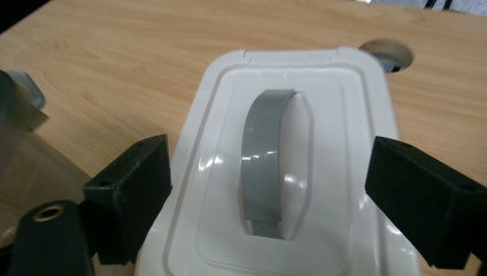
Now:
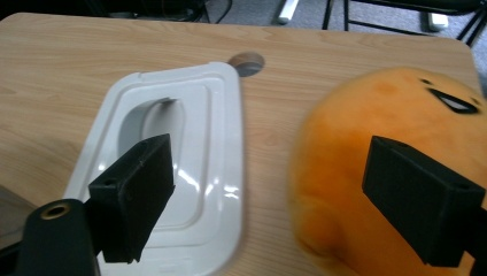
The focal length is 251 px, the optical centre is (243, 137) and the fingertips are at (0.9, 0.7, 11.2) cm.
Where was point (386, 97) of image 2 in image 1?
out of view
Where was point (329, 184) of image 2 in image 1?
out of view
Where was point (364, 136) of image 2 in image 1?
out of view
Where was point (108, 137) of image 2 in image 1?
[207, 129]
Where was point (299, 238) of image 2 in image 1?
out of view
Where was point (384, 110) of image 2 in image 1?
out of view
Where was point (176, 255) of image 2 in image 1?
out of view
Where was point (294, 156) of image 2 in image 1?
out of view
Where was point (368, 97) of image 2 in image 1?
out of view
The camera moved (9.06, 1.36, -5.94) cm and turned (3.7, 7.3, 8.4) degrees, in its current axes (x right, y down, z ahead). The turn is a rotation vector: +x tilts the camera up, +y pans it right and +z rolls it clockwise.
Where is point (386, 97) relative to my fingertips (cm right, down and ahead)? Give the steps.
Match in image 1: out of view, so can't triangulate
Depth ≈ 13.3 cm
Right of the camera = (x − centre x) × depth / focal length = (386 − 243) × 13.3 / 251 = 7.6 cm
Down from the camera = (y − centre y) × depth / focal length = (97 − 137) × 13.3 / 251 = -2.1 cm
From the fingertips = (right, down, depth) − fingertips = (7.6, -2.1, 13.3) − (0.9, 0.7, 11.2) = (6.7, -2.8, 2.1) cm
Between the fingers? no
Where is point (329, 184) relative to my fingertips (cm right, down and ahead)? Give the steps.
Match in image 1: out of view, so can't triangulate
Depth ≈ 12.4 cm
Right of the camera = (x − centre x) × depth / focal length = (329 − 243) × 12.4 / 251 = 4.2 cm
Down from the camera = (y − centre y) × depth / focal length = (184 − 137) × 12.4 / 251 = 2.3 cm
From the fingertips = (right, down, depth) − fingertips = (4.2, 2.3, 12.4) − (0.9, 0.7, 11.2) = (3.3, 1.6, 1.2) cm
Between the fingers? no
